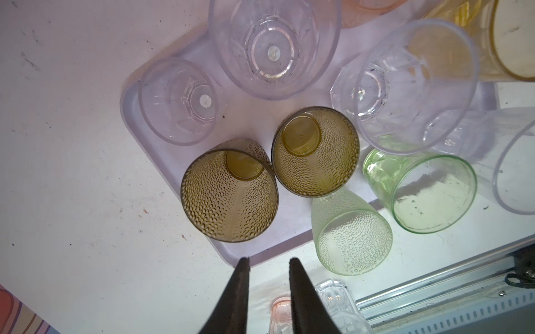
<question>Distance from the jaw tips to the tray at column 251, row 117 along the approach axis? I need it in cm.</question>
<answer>16.1 cm</answer>
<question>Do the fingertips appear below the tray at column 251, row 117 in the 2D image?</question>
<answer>yes</answer>
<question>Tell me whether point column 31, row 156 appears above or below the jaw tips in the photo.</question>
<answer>above</answer>
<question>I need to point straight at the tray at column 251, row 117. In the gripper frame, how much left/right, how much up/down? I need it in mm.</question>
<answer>left 17 mm; up 35 mm</answer>
